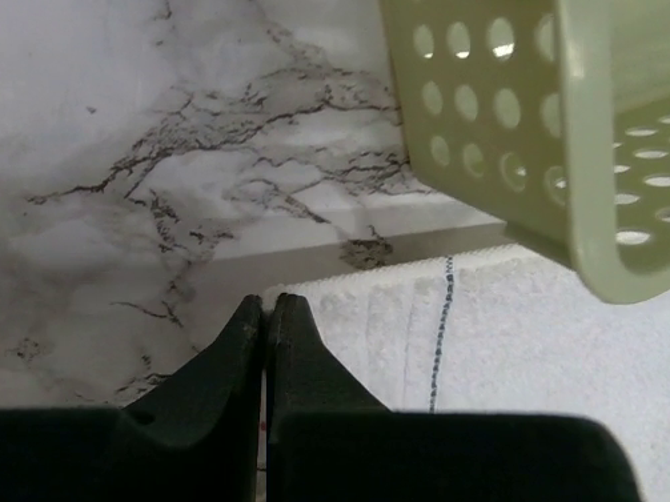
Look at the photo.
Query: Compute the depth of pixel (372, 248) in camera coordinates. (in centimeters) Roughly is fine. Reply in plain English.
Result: Looking through the camera, pixel (372, 248) is about 19 centimeters away.
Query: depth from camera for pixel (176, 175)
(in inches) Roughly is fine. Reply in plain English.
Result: The z-distance from the camera to pixel (176, 175) is 6 inches.
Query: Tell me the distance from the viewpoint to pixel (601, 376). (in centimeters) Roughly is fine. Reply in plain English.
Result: Pixel (601, 376) sits 25 centimeters from the camera.
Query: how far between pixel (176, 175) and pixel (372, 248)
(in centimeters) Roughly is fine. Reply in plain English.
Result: The segment joining pixel (176, 175) and pixel (372, 248) has a length of 7 centimeters.
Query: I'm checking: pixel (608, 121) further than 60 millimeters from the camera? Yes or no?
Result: Yes
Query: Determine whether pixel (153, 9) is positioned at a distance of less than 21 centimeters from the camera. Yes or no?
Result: Yes
